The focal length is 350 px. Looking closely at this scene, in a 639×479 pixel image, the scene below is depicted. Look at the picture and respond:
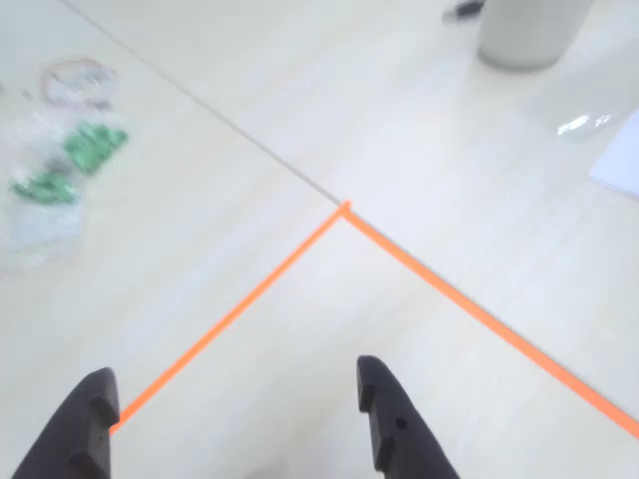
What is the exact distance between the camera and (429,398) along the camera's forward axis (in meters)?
0.215

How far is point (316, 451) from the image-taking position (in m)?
0.207

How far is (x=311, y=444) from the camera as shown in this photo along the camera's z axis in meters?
0.209

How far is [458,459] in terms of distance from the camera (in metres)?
0.190

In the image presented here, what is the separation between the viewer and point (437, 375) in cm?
22.3

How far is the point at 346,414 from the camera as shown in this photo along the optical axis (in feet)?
0.712

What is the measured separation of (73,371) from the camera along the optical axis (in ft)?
0.853

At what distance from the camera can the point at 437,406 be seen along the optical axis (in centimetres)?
21.1
